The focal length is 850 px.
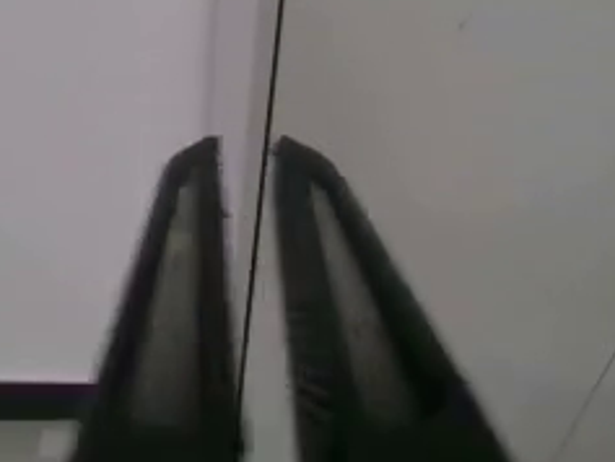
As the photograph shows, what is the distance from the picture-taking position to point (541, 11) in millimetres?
363

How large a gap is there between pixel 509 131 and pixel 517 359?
0.610 feet

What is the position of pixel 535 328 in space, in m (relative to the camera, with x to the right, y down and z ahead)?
(0.130, 0.056, 0.519)

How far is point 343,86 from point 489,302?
0.183 metres

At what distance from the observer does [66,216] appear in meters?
0.713

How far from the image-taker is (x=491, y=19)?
361mm

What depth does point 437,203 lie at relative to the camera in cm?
42.8

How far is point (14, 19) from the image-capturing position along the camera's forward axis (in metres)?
0.587

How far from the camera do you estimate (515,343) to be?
527mm

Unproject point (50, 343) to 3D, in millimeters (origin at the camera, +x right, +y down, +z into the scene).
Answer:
(-260, 114, 822)

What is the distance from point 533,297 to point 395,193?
127 mm

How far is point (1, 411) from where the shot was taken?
0.868 meters

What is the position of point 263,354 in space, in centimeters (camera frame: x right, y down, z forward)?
(-2.8, 7.0, 48.7)

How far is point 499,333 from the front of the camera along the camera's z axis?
516mm

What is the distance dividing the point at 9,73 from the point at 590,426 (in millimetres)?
488

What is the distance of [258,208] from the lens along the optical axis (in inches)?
15.75
